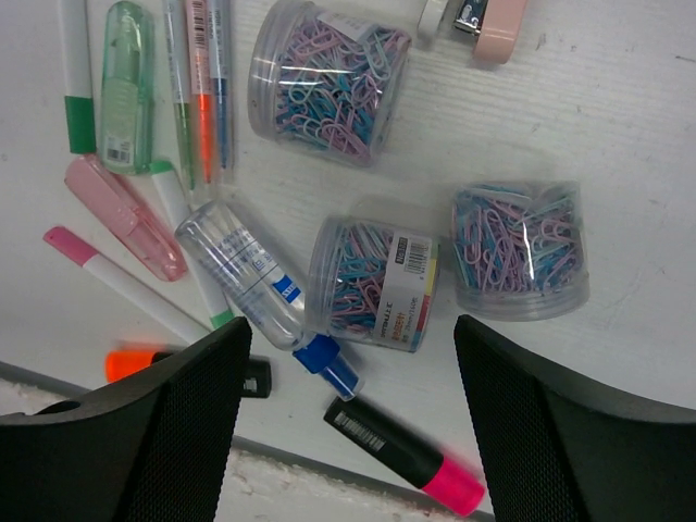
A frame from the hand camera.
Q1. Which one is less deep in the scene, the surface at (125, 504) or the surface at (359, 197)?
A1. the surface at (125, 504)

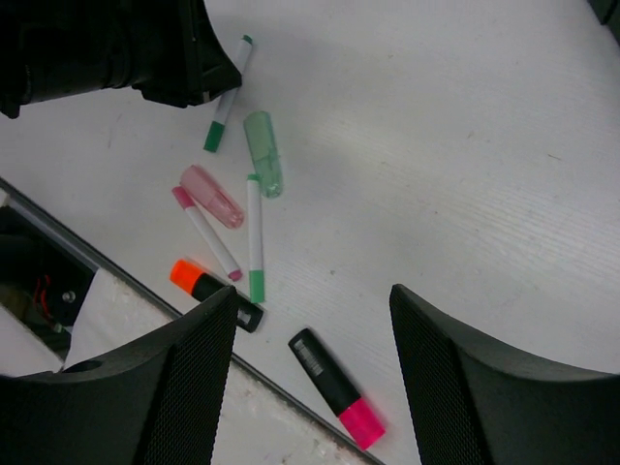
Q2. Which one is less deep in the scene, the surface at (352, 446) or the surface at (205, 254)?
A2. the surface at (352, 446)

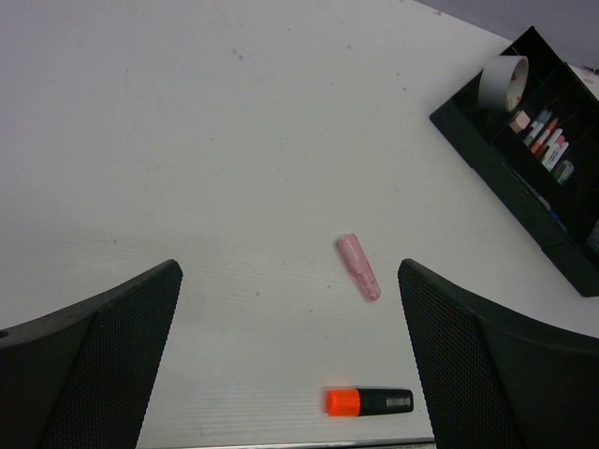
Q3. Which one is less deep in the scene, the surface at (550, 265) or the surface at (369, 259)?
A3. the surface at (369, 259)

